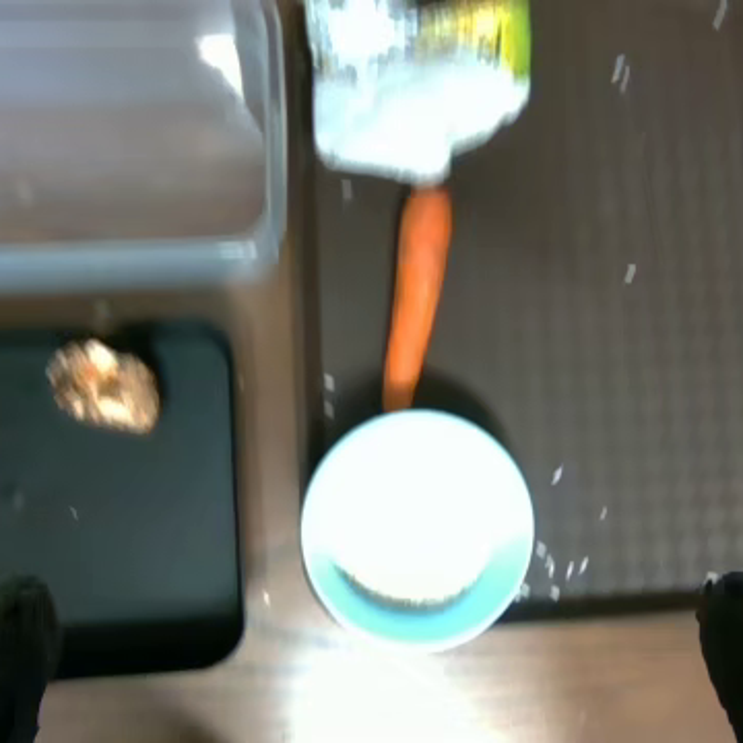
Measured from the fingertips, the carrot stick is three hundred eleven millimetres away.
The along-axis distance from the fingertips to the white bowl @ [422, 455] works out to two hundred thirty-six millimetres.
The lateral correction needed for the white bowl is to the right.
